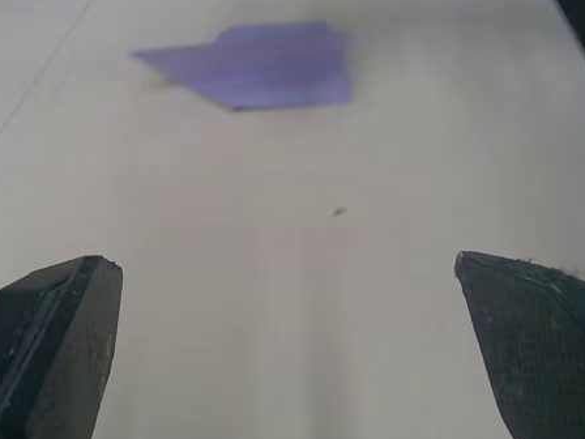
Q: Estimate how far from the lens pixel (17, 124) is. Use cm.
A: 33.0
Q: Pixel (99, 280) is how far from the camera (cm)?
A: 8.4
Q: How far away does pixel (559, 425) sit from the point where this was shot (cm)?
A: 7.4
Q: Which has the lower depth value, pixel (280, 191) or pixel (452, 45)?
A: pixel (280, 191)
